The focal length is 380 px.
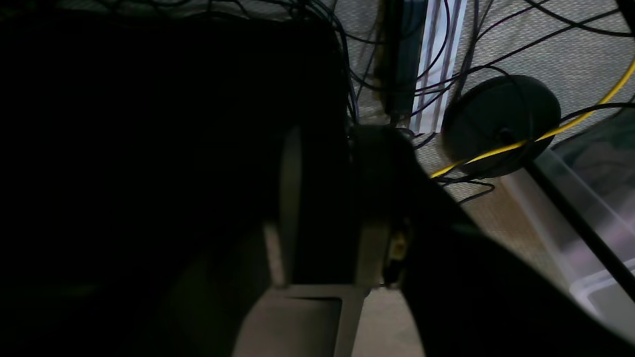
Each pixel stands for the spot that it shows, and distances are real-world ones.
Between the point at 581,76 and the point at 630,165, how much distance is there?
0.667ft

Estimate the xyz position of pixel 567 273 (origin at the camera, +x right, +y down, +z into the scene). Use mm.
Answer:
(414, 158, 604)

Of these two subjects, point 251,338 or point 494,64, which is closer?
point 251,338

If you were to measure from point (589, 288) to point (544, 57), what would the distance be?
0.39 meters

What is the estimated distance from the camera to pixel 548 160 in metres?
0.78

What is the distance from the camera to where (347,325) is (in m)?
0.26

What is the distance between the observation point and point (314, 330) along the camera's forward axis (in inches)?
10.20

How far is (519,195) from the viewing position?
0.71 m

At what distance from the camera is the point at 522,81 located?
2.147ft

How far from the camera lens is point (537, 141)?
2.293 ft

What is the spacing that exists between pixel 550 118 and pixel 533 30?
0.570 ft

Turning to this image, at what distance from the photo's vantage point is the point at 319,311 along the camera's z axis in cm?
24.8

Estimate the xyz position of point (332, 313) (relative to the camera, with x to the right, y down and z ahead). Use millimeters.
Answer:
(10, 88, 248)

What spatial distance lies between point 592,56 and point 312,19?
494 millimetres

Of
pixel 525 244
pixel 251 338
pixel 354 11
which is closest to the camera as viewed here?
pixel 251 338

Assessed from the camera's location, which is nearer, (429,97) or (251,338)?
(251,338)

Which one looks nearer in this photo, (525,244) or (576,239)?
(576,239)

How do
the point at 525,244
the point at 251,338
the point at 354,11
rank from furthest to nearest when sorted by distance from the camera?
the point at 525,244 → the point at 354,11 → the point at 251,338

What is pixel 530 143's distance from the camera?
0.69 m

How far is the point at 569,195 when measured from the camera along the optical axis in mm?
706

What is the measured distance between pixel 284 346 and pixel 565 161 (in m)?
0.75

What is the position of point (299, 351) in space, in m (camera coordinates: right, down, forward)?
(-0.012, 0.123, 0.271)

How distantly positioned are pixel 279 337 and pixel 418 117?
0.50 meters
